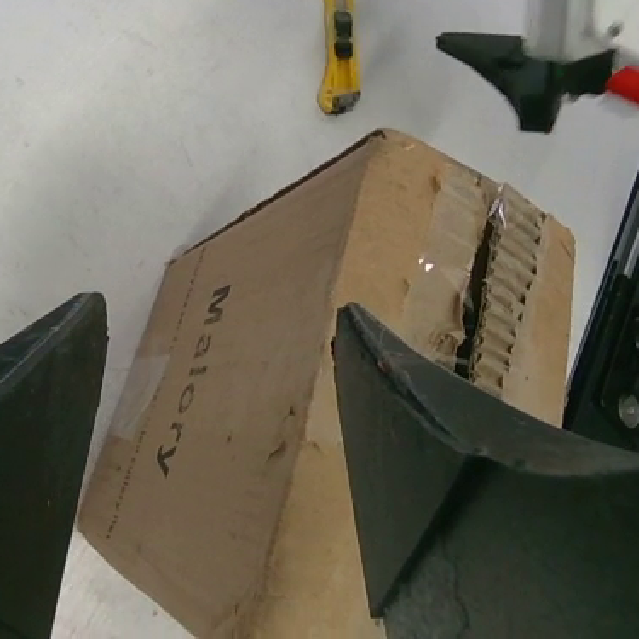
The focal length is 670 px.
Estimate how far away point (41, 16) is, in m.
0.41
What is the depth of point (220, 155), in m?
0.45
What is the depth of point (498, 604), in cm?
6.0
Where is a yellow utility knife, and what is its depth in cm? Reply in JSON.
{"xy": [339, 92], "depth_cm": 49.9}
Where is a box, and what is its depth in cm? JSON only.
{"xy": [218, 506], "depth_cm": 21.8}
